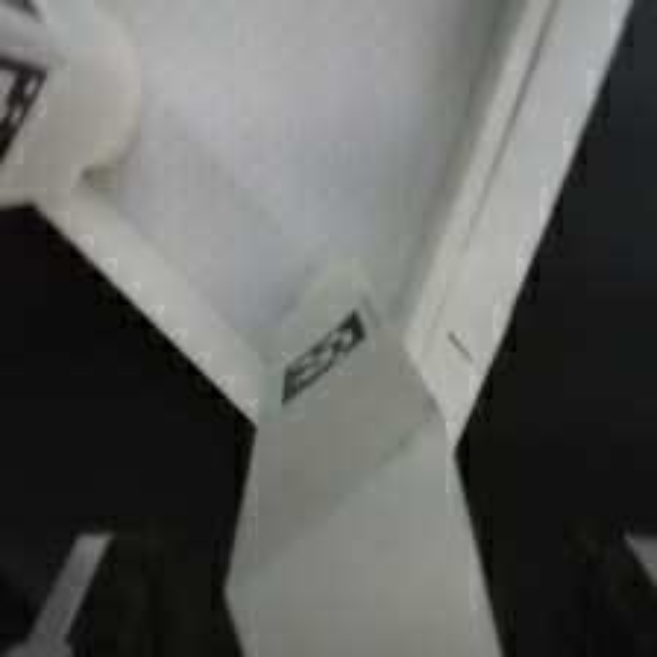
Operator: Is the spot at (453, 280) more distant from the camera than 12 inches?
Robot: No.
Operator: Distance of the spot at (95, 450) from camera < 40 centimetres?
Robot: Yes.
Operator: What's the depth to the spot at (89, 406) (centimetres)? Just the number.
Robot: 18.9
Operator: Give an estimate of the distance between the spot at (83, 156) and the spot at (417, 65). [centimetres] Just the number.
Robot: 12.4
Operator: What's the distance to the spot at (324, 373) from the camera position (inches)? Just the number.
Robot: 3.9
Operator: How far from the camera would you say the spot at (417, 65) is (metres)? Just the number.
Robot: 0.181
